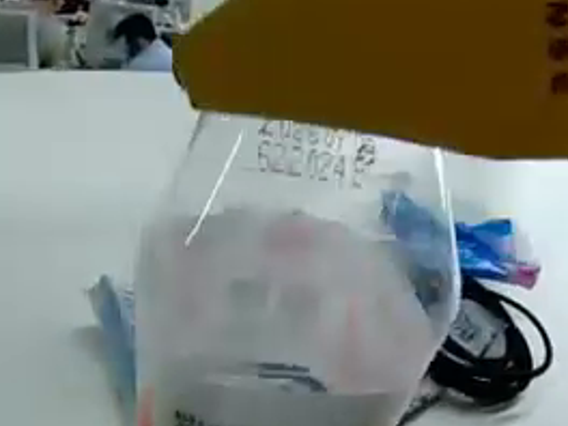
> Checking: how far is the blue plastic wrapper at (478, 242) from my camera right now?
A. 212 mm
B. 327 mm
B. 327 mm
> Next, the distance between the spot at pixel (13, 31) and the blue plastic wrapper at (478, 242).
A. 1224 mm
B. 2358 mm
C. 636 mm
B. 2358 mm
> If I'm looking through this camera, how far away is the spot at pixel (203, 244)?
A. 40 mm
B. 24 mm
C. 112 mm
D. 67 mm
D. 67 mm
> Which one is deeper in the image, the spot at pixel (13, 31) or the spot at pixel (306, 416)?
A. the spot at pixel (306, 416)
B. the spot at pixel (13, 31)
B. the spot at pixel (13, 31)
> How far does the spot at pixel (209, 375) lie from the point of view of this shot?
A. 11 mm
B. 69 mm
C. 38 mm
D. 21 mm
B. 69 mm
